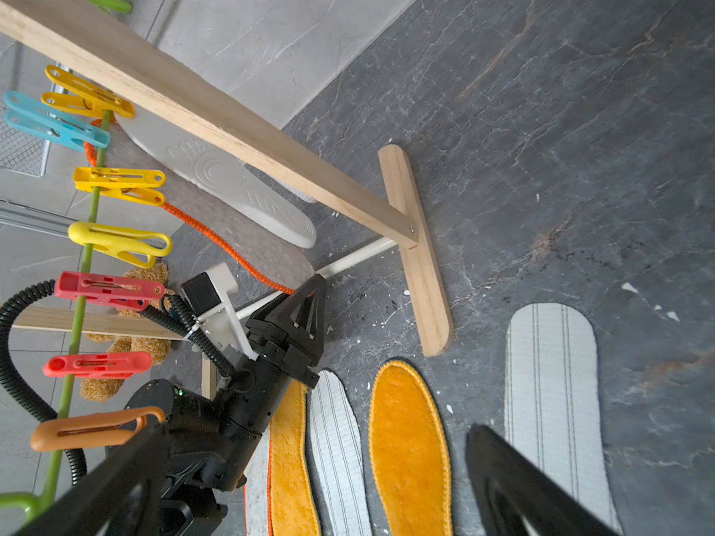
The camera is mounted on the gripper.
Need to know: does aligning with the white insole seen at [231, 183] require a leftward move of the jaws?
yes
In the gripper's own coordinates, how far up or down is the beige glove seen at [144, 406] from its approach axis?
No beige glove in view, so I can't say.
